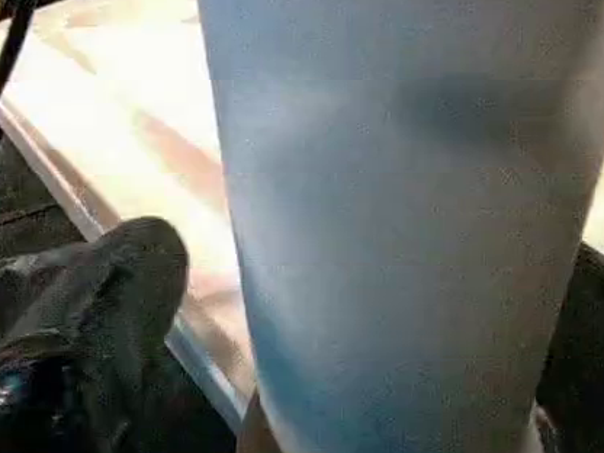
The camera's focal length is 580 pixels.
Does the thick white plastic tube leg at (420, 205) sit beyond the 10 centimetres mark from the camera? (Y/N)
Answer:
N.
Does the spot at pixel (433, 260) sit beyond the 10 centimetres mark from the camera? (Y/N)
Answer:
N.
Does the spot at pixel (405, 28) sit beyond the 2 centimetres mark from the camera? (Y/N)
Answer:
Y.
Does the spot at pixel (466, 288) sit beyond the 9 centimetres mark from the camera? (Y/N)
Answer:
N.
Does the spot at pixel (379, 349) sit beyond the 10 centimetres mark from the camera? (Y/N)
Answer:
N.
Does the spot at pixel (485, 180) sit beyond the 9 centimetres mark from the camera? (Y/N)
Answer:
N.
